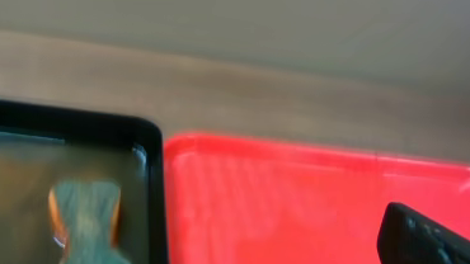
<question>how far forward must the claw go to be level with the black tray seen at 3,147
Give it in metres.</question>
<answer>Around 0.233 m forward.</answer>
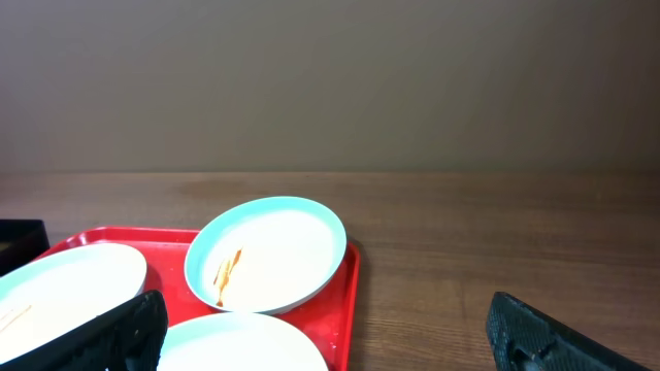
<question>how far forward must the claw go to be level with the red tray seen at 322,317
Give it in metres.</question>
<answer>Around 0.165 m forward.</answer>
